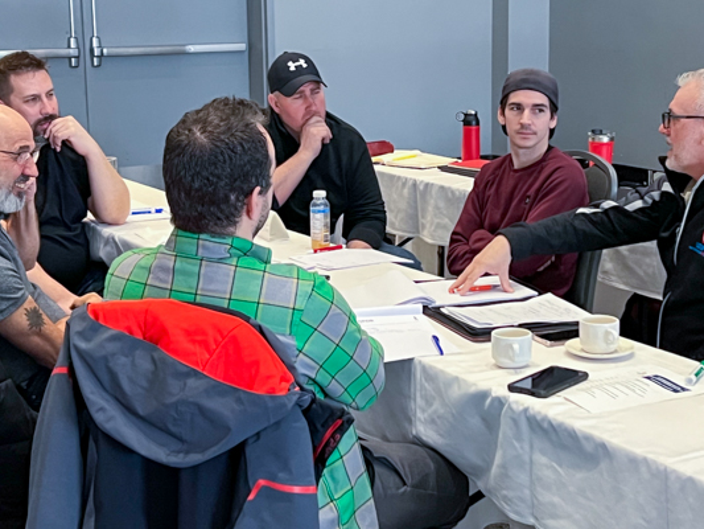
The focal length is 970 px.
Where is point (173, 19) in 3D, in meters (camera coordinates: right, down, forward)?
(-1.06, -1.46, 5.77)

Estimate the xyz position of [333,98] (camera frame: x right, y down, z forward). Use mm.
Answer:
(-119, -1067, 6221)

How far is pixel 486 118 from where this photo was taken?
22.3 ft

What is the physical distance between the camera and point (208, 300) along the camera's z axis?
1495 millimetres

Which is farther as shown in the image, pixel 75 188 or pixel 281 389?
pixel 75 188

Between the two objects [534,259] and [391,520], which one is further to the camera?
[534,259]

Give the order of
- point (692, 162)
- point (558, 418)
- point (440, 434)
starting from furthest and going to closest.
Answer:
point (692, 162), point (440, 434), point (558, 418)

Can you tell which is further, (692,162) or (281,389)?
(692,162)

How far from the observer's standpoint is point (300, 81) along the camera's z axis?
3.07 metres

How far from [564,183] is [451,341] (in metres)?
1.01

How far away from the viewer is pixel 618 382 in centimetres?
165

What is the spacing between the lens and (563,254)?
8.83ft

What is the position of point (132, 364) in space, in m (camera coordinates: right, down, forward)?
(-0.29, 0.13, 1.29)

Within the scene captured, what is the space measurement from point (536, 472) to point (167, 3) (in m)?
4.80

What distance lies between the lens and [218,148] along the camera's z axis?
59.7 inches

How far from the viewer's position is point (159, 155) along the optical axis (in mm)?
5917

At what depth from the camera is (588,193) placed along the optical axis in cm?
286

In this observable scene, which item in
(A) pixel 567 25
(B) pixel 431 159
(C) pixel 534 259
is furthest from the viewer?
(A) pixel 567 25

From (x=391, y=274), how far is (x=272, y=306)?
81cm

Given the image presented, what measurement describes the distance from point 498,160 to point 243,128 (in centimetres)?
165

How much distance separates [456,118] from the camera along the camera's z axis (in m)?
6.43

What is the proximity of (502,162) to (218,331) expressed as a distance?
191cm

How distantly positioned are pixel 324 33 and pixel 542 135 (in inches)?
137
